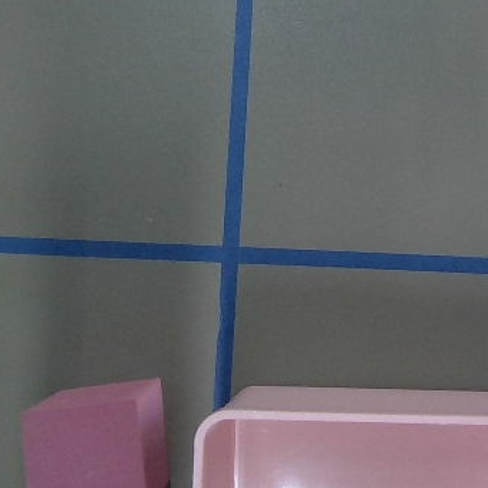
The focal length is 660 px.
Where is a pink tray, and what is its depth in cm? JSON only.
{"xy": [309, 472], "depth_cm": 40.1}
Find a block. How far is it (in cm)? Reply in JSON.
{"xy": [95, 448], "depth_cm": 33.9}
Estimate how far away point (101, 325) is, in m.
0.404
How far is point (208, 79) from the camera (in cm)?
41.3
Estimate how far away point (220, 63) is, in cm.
41.4
